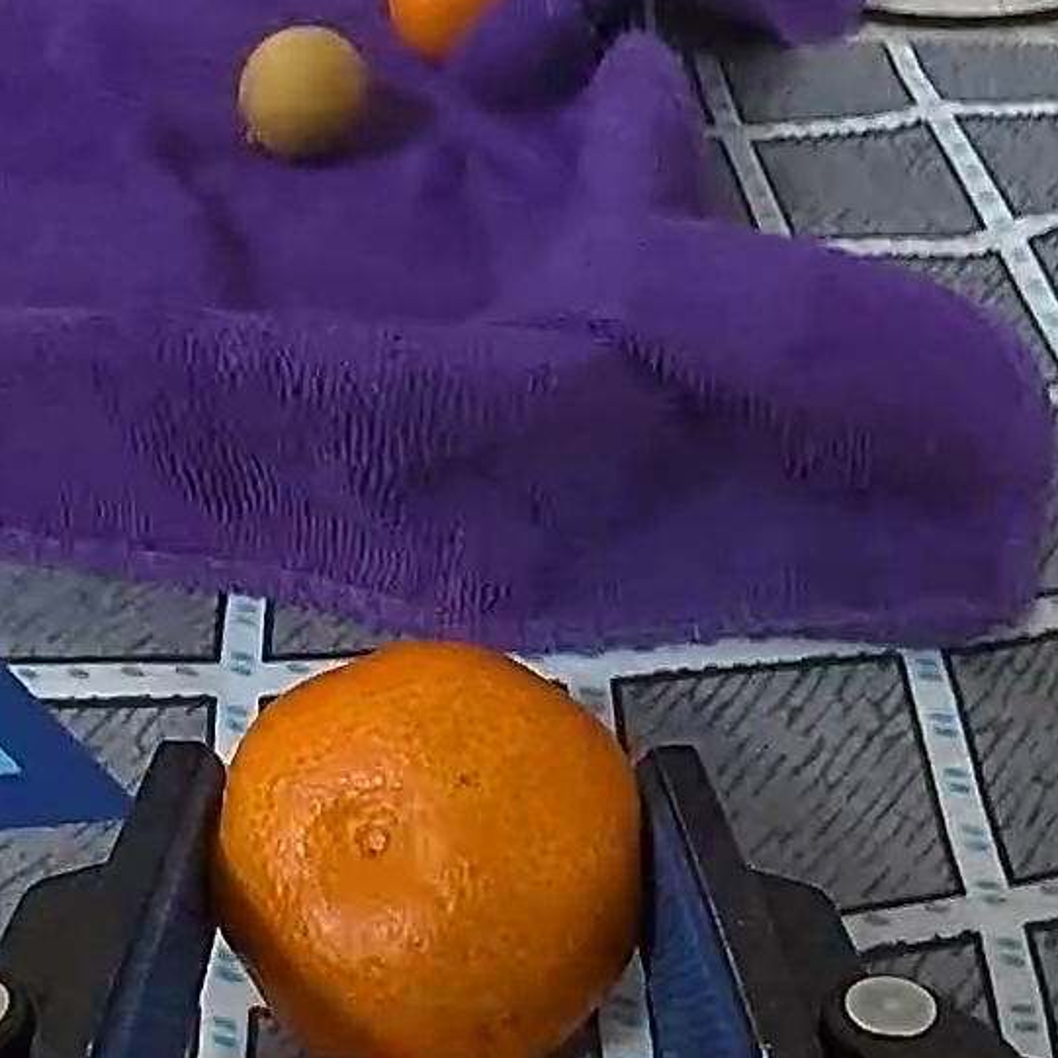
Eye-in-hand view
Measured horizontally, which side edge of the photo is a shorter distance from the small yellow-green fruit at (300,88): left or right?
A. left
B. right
A. left
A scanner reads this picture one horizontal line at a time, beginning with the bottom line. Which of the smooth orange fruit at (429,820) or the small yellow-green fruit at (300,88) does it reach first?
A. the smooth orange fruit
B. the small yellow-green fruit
A. the smooth orange fruit
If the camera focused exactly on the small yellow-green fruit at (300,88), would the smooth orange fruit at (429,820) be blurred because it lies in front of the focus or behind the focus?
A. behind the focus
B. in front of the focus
B. in front of the focus
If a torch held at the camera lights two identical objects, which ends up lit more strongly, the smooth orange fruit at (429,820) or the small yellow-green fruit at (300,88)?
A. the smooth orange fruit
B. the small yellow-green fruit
A. the smooth orange fruit
